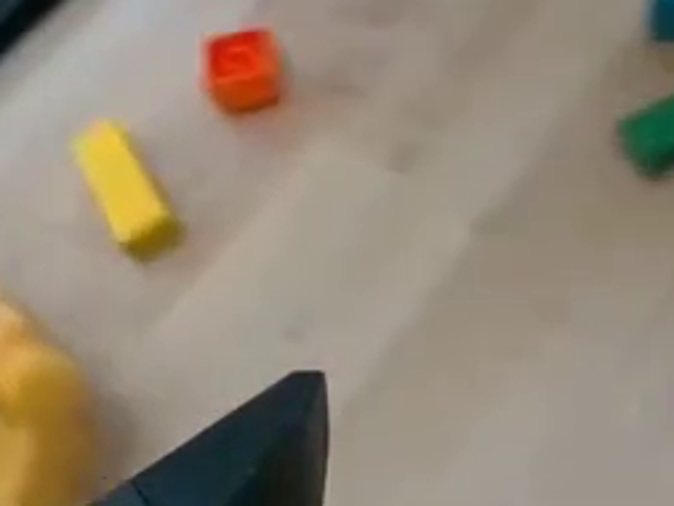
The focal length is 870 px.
What's the camera's distance to point (190, 129)?
42.9 cm.

Camera distance of point (462, 118)?
38.1 cm.

Does point (235, 382) fall at a range of less than 17 cm from the camera? Yes or no?
No.

Is point (17, 288) more distant from the camera than 60 cm? Yes or no?
No.

Measure point (374, 286) to point (195, 174), straight line.
11.3 cm.

How far does point (374, 286) lie from the point of view of this shot?
34.9 cm.

Could you tell me how far apart point (17, 288) and point (235, 382) really are?
12.6 cm.

Q: distance between point (462, 118) and point (147, 227)?
14.5 cm.

